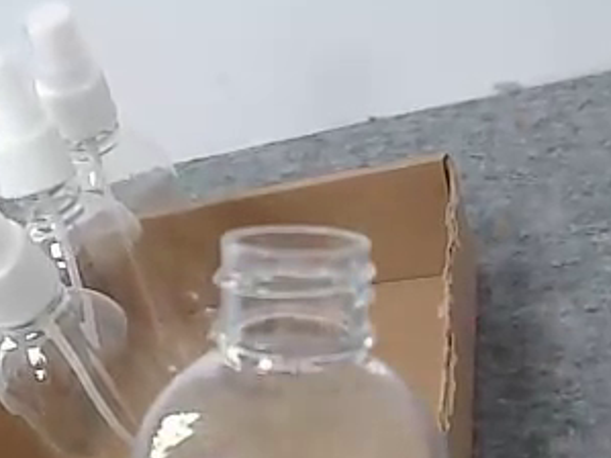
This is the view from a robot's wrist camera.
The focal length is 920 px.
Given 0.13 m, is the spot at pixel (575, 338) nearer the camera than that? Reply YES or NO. NO
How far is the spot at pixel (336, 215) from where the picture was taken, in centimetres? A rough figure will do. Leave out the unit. 36
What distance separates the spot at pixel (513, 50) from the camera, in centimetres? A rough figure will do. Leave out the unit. 46
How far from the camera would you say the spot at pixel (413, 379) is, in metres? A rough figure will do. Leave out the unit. 0.33
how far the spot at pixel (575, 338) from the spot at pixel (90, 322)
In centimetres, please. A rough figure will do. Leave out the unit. 17
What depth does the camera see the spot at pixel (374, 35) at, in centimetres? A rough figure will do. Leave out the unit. 47
